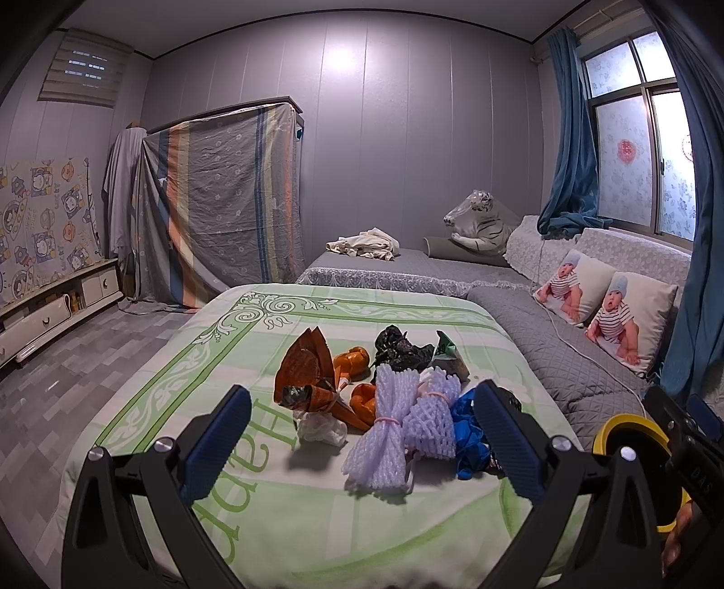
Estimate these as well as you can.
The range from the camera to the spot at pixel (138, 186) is 1.7 meters.
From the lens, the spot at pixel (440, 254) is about 2.1 meters away.
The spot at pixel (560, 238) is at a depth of 1.5 meters.
